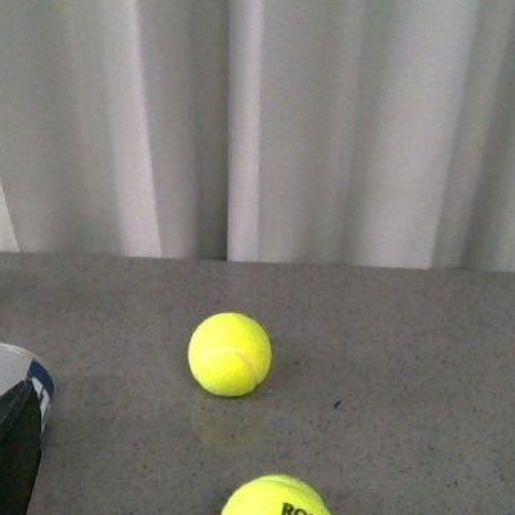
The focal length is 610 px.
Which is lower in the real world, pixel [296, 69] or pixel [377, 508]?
pixel [377, 508]
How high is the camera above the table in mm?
roughly 348 mm
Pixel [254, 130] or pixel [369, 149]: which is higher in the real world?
pixel [254, 130]
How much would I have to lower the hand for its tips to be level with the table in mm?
roughly 278 mm
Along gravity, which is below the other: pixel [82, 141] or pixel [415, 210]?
pixel [415, 210]
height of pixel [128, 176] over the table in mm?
roughly 98 mm
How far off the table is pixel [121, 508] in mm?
roughly 0 mm
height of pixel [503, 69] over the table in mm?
roughly 216 mm
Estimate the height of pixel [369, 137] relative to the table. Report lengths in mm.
roughly 143 mm
